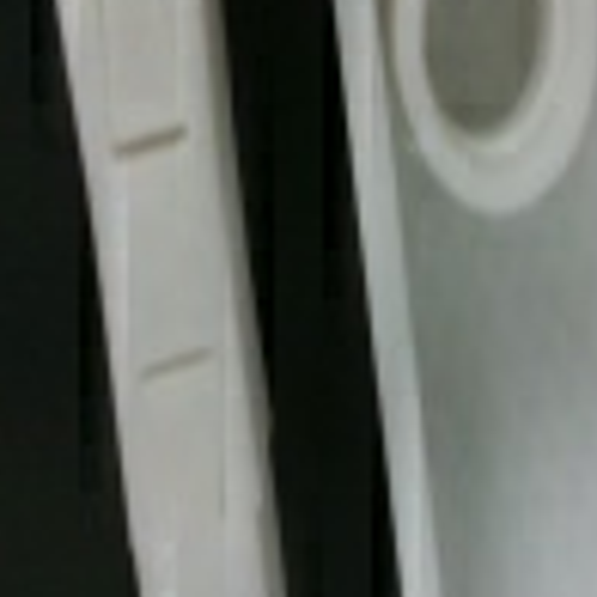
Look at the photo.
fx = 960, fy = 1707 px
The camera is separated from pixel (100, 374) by 184 mm.
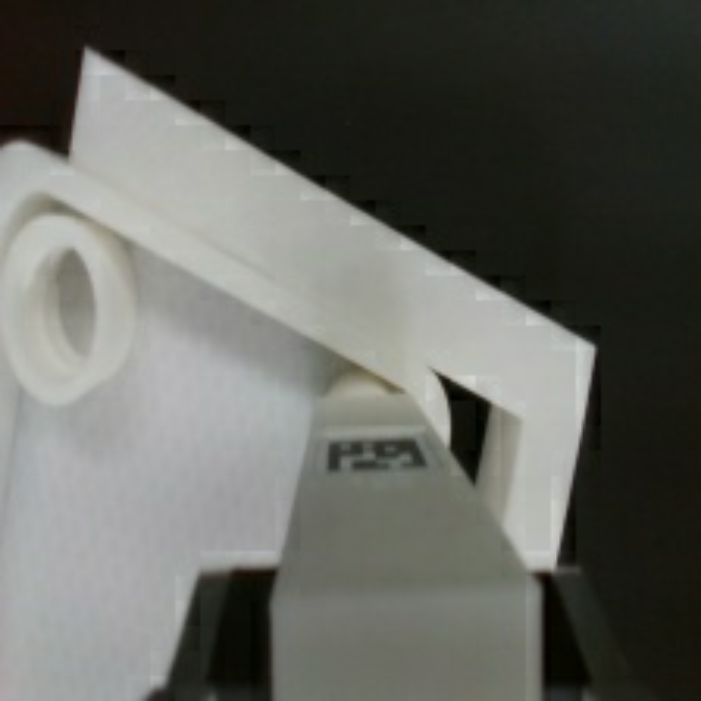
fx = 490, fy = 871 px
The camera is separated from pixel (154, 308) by 182 mm.
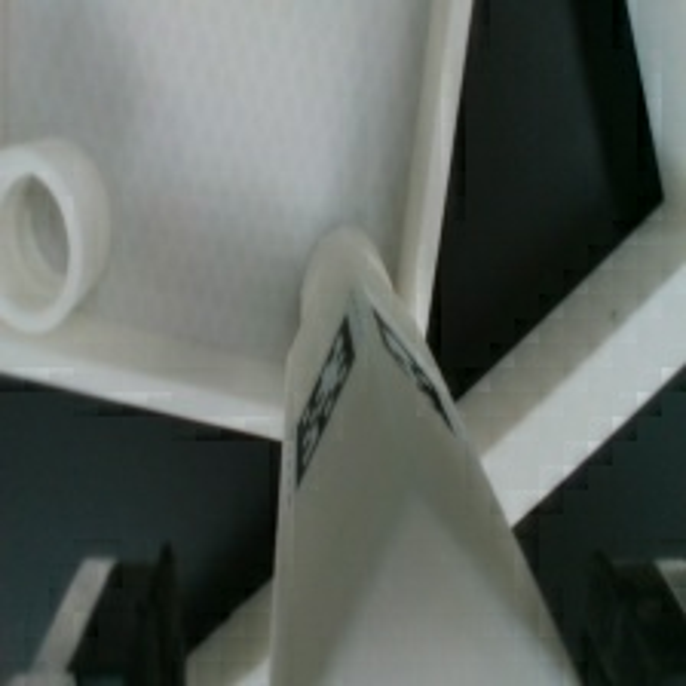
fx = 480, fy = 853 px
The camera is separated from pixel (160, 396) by 171 mm.
